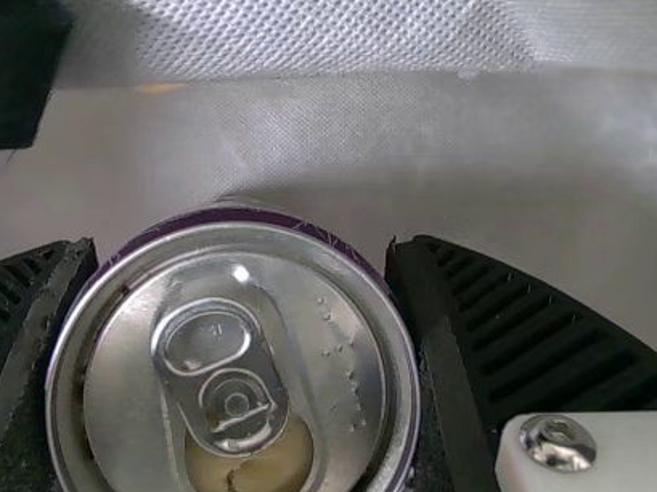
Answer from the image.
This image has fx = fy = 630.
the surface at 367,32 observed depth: 9.4 cm
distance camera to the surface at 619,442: 6.6 cm
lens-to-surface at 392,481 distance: 9.6 cm
